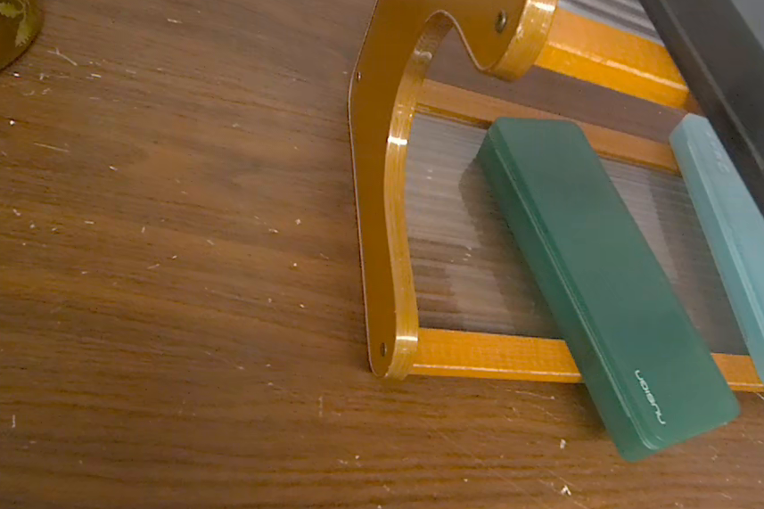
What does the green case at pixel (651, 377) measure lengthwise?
roughly 192 millimetres
